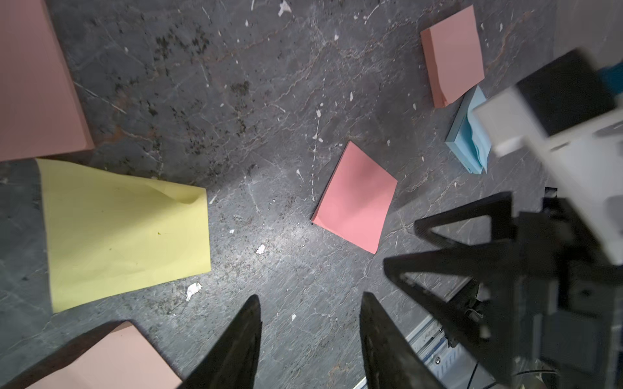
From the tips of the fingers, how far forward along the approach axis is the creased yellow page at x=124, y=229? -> 39 mm.
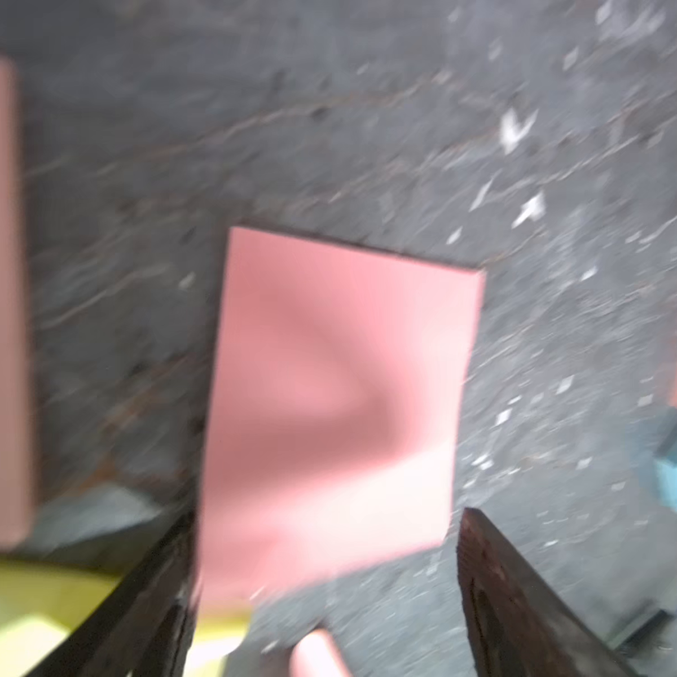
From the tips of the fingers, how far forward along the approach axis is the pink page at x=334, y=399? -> 17 mm.
